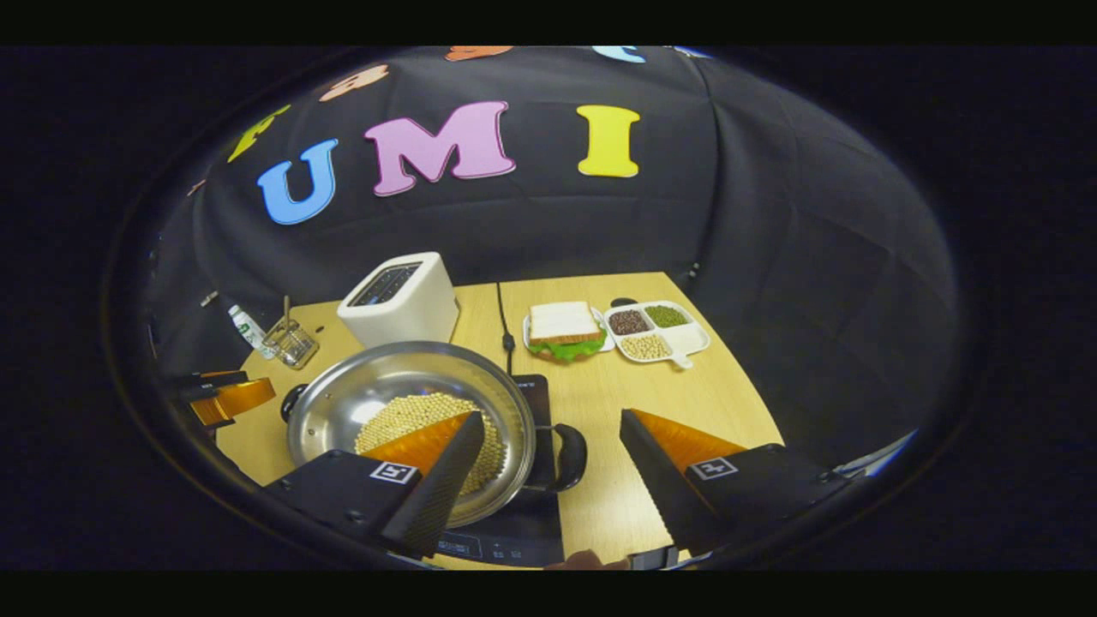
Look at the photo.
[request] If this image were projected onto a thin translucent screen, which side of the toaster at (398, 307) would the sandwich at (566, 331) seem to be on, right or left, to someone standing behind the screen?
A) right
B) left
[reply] B) left
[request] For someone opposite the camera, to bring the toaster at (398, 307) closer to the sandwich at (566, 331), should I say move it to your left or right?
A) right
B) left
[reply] B) left
